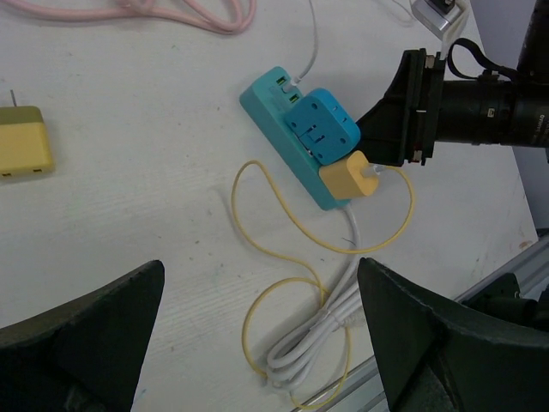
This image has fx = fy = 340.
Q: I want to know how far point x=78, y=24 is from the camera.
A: Roughly 11.0 inches.
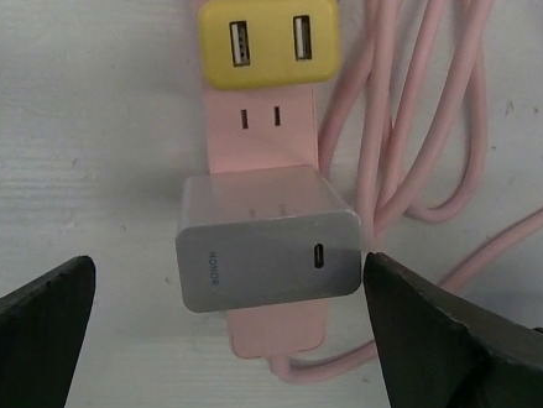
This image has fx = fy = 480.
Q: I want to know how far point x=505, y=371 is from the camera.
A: Roughly 2.8 inches.
